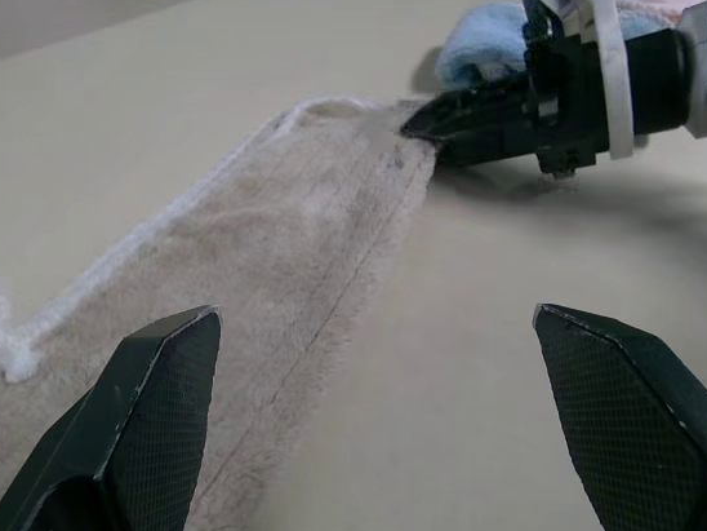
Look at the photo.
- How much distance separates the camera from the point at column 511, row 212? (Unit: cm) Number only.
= 27.0
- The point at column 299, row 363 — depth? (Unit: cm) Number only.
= 17.9
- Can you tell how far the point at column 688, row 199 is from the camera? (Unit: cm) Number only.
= 29.8
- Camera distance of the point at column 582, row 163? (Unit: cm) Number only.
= 26.7
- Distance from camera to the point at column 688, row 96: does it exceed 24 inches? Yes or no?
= No
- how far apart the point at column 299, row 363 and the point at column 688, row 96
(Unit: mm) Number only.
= 218
